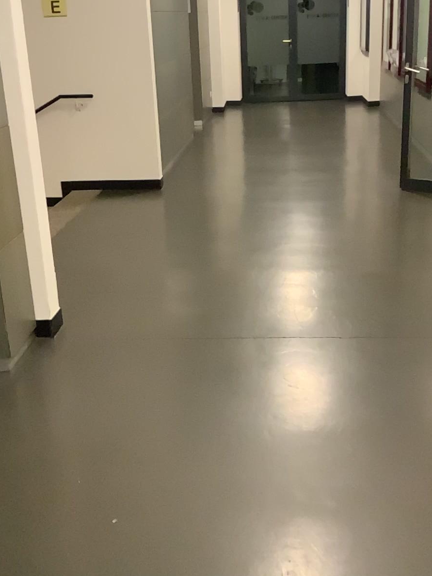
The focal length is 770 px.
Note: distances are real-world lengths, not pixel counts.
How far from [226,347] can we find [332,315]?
0.66 meters

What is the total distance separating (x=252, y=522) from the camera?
8.02 ft

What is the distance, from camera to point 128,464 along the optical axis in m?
2.80

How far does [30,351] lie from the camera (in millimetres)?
3775

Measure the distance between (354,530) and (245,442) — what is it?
0.63 m

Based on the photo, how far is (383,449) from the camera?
2.80 m

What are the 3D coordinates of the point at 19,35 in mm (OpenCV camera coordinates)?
(-909, -1170, 3560)

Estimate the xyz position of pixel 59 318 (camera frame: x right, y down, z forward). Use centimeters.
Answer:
(-83, 16, 413)

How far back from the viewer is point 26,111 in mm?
3678

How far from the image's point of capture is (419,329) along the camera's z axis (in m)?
3.79

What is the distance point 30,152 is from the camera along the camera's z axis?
12.2 ft

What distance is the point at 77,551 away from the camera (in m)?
2.36

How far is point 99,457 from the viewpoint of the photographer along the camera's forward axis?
2854 mm

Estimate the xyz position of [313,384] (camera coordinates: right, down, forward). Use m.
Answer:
(0.42, 0.41, 3.32)
